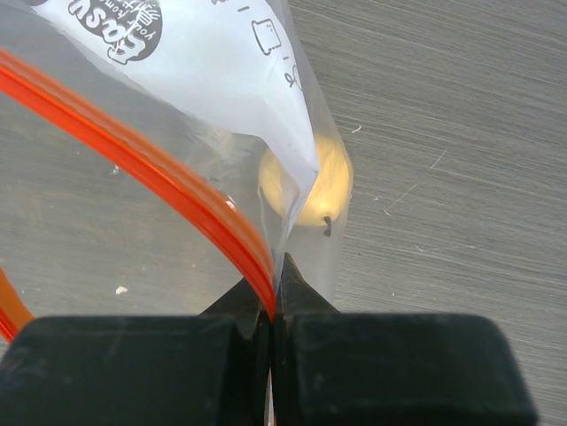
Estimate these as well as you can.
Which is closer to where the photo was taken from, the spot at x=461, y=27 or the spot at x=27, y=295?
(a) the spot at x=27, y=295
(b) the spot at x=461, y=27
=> (a) the spot at x=27, y=295
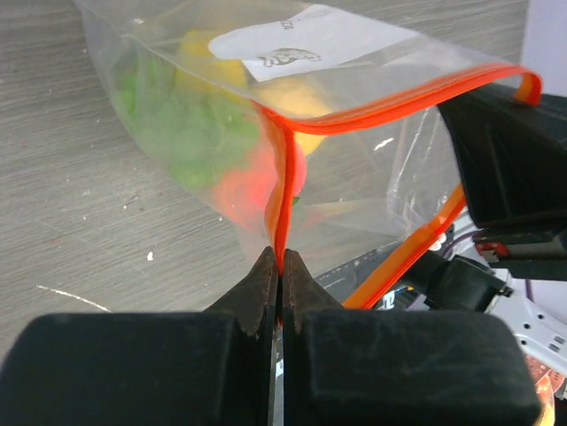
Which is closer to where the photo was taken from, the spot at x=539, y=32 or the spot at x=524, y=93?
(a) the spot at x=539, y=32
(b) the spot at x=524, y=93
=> (b) the spot at x=524, y=93
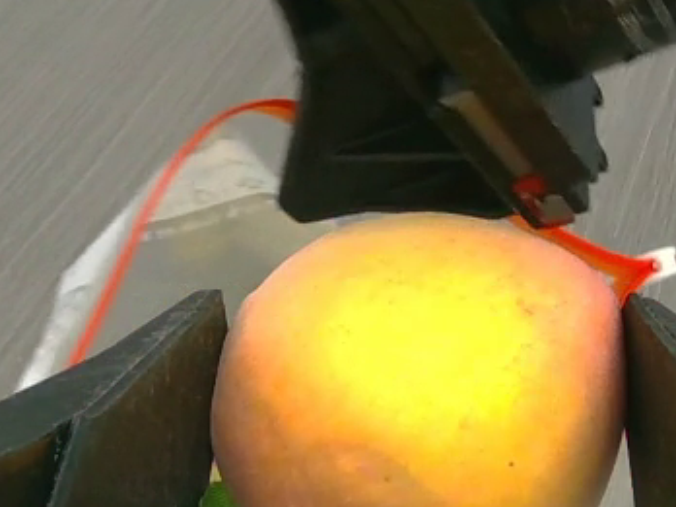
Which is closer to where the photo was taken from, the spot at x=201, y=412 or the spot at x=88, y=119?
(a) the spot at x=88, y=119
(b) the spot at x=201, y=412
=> (b) the spot at x=201, y=412
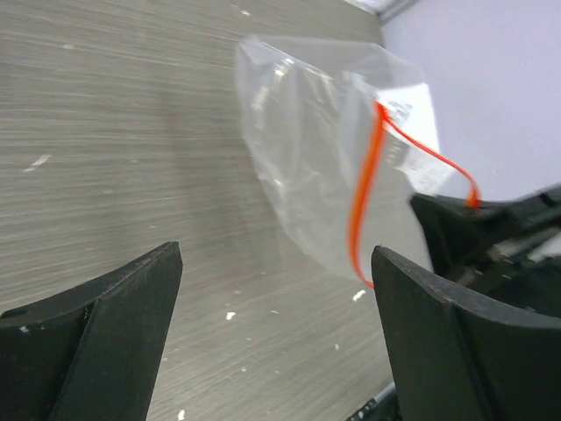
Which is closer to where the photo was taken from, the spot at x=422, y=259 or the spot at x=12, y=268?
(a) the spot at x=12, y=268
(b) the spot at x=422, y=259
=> (a) the spot at x=12, y=268
